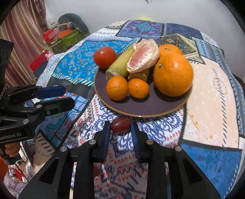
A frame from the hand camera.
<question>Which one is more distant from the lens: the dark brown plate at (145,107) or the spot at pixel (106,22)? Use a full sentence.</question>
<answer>Seen from the camera, of the dark brown plate at (145,107) and the spot at pixel (106,22) the further one is the spot at pixel (106,22).</answer>
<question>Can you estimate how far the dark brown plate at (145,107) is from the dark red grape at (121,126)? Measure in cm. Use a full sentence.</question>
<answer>The dark brown plate at (145,107) lies at a distance from the dark red grape at (121,126) of about 5.1 centimeters.</answer>
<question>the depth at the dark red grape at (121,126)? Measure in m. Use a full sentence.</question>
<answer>The distance from the camera to the dark red grape at (121,126) is 0.109 meters.</answer>
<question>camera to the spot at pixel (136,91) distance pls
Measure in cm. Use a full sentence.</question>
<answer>Along the camera's viewing axis, the spot at pixel (136,91) is 13.4 centimeters out.</answer>
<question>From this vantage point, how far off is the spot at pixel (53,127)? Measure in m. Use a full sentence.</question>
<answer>The estimated depth of the spot at pixel (53,127) from the camera is 0.154 meters.</answer>
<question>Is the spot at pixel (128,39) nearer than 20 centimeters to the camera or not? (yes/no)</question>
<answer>No</answer>
